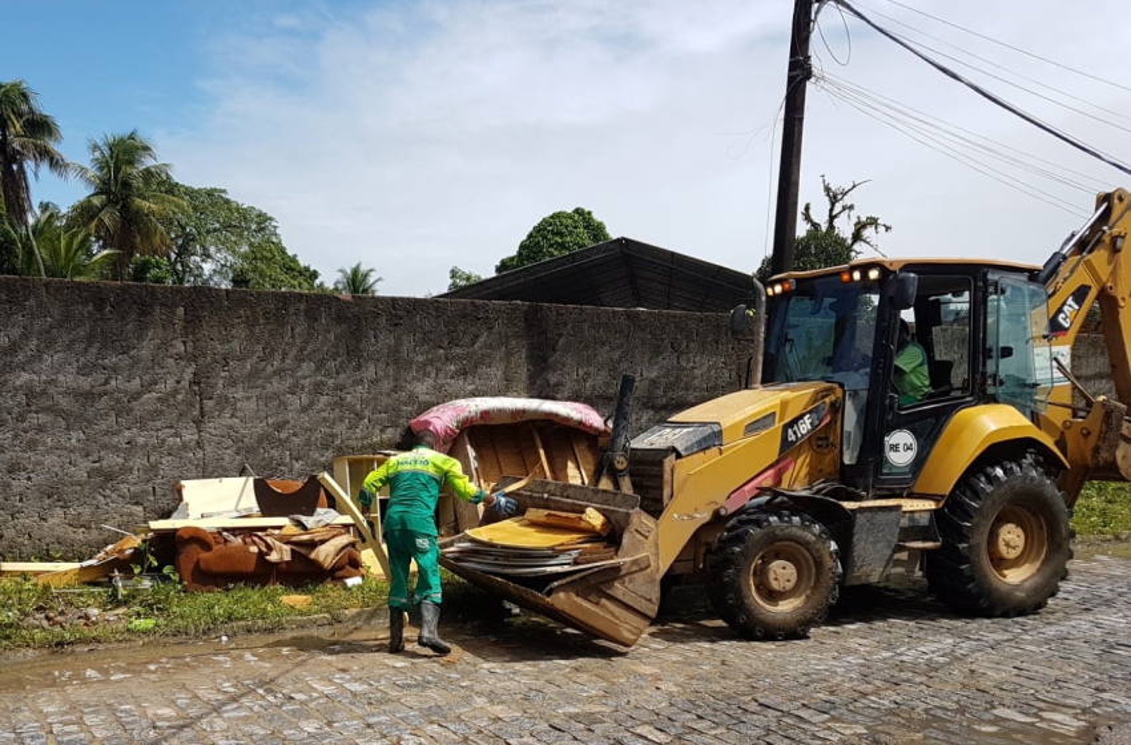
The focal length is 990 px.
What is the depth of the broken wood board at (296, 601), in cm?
792.6
